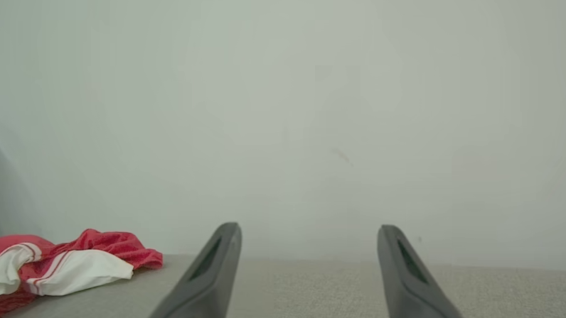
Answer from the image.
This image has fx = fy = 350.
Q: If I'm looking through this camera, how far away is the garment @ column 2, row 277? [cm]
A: Around 42.7 cm.
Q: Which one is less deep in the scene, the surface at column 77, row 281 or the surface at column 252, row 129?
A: Closer: the surface at column 77, row 281
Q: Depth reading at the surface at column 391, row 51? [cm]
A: Roughly 54.8 cm.
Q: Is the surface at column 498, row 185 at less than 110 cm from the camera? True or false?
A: True.
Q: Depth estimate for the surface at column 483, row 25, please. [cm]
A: Estimated at 48.5 cm.
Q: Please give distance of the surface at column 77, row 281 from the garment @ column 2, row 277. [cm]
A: They're about 7.9 cm apart.
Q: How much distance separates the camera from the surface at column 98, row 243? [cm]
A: Its depth is about 52.1 cm.
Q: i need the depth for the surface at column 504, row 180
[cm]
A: Roughly 52.4 cm from the viewpoint.
